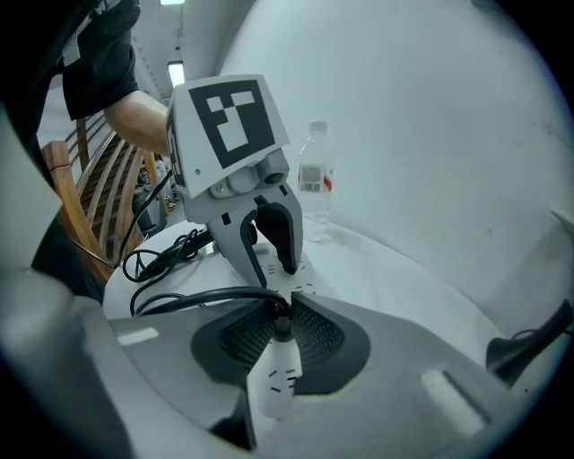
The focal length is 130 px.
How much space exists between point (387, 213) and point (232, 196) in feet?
0.955

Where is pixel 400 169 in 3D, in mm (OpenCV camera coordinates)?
(214, -108, 197)

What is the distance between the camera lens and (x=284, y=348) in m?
0.098

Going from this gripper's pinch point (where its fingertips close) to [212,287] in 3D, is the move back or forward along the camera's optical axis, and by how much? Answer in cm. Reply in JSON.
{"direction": "forward", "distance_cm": 7.6}

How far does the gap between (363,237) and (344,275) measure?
0.457 feet

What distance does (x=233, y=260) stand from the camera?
0.116 metres

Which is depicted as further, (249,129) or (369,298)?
(369,298)

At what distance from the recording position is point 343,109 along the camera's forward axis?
242 mm

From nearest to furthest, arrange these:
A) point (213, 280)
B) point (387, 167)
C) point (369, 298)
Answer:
point (369, 298) < point (213, 280) < point (387, 167)

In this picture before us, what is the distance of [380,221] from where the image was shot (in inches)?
10.29

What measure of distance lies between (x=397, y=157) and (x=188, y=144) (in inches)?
12.03

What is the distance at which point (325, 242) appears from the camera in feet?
0.916

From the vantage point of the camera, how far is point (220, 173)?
0.238 feet

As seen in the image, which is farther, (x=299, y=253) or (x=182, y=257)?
(x=182, y=257)

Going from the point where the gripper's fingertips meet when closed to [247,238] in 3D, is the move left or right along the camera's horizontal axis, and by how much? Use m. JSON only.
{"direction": "left", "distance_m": 0.027}

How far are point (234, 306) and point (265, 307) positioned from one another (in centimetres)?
2.3

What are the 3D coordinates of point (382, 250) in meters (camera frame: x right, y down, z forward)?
(0.204, 0.048, 0.248)

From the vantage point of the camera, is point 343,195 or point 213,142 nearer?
point 213,142

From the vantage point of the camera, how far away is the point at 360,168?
0.268m

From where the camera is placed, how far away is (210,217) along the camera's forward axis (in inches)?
3.91

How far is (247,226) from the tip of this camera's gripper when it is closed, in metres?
0.062

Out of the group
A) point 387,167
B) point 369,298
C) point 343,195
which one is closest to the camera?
point 369,298

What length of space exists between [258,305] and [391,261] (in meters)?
0.261

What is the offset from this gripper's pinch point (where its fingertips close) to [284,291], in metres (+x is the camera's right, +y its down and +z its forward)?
(0.006, 0.023, 0.045)

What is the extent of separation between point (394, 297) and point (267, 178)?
0.232 metres

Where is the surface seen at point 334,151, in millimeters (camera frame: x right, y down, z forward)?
(125, -192, 307)

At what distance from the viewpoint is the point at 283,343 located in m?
0.109
